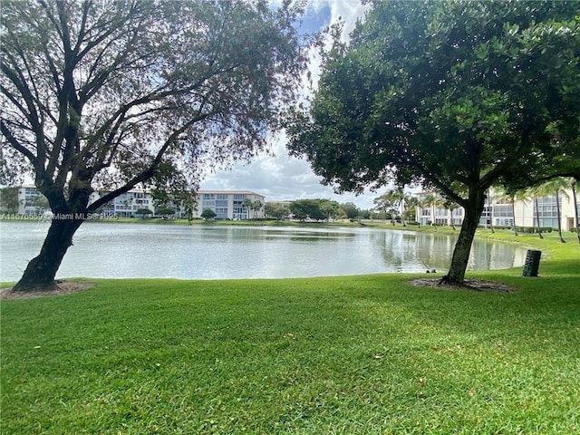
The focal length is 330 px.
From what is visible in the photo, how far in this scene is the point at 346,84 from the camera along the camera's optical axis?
8.09 meters

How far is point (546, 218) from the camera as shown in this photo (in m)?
53.5

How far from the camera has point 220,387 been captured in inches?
135

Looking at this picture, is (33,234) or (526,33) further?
(33,234)

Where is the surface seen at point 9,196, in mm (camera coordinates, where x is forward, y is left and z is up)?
(9477, 7954, 604)

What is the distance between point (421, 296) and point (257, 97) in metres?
6.26

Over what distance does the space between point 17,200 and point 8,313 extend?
5214 millimetres

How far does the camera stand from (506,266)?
19109mm

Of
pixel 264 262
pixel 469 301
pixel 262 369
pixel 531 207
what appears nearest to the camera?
pixel 262 369

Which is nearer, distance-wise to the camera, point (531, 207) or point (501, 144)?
point (501, 144)

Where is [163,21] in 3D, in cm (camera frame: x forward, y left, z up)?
(768, 291, 451)

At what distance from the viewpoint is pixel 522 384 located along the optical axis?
3535 millimetres

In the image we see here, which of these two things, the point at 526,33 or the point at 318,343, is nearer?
the point at 318,343

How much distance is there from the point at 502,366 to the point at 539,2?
6.91 metres

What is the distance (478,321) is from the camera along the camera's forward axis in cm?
579

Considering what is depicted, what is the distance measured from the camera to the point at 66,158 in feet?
27.8

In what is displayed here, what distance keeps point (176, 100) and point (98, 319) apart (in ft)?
18.9

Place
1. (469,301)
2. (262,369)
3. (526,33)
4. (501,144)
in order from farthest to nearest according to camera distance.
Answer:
(501,144) → (469,301) → (526,33) → (262,369)

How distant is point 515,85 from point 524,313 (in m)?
4.38

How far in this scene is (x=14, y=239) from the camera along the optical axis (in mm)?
28984

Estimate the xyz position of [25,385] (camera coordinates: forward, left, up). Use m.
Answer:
(3.46, 2.74, -1.74)

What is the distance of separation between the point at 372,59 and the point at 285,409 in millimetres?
7156

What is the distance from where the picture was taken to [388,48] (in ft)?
25.3
